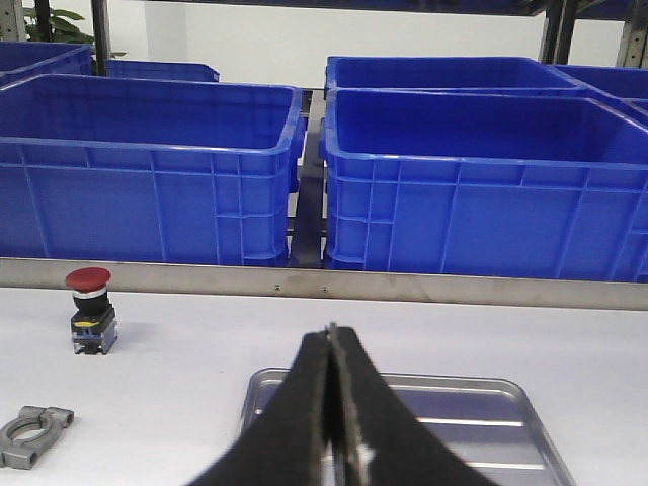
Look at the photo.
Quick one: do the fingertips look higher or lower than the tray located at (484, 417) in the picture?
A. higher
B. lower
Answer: A
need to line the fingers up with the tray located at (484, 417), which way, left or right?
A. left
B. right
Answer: B
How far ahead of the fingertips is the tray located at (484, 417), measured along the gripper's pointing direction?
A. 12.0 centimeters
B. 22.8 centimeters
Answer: B
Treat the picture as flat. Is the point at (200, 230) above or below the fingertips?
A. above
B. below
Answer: A
